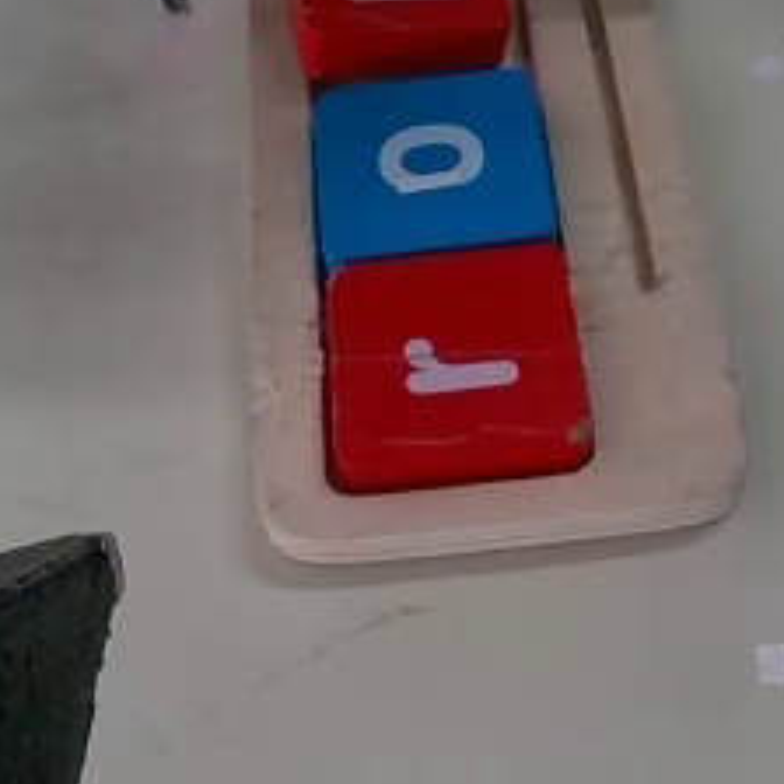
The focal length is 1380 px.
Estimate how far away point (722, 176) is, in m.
0.19
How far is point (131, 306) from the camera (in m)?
0.18
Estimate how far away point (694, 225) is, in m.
0.18
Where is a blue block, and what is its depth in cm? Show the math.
Pixel: (432, 162)
Edges: (317, 181), (549, 147)
Size in the image = sqrt((549 - 317)**2 + (181 - 147)**2) = 234 px
Physical size ~ 3.1 cm
Depth = focal length * physical size / size in the image = 1380 * 3.1 / 234 = 18.3 cm
